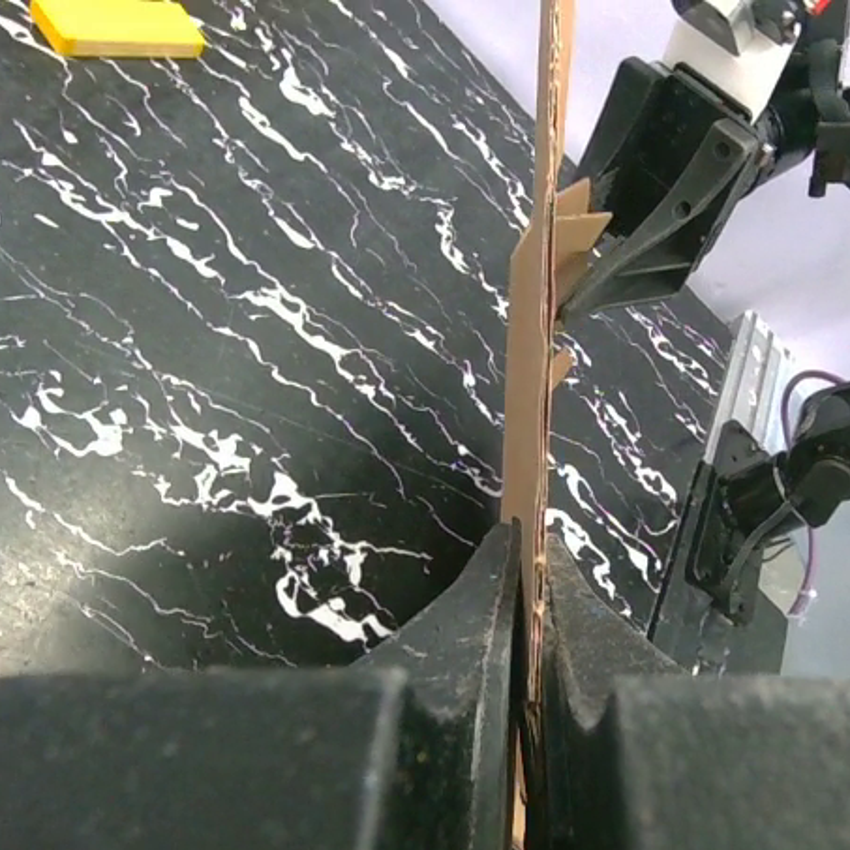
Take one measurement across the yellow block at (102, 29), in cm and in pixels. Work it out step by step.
Physical size ≈ 8.8 cm
Opposite edges: (40, 29), (197, 29)
Size in the image = 197 - 40 = 157 px
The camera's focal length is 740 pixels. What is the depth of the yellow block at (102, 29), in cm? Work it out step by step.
Depth = focal length × physical size / size in the image = 740 × 8.8 / 157 = 41.5 cm
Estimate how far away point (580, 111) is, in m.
0.74
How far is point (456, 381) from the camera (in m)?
0.48
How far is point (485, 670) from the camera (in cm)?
7.8
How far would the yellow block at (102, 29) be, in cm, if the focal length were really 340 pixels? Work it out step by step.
Depth = focal length × physical size / size in the image = 340 × 8.8 / 157 = 19.1 cm
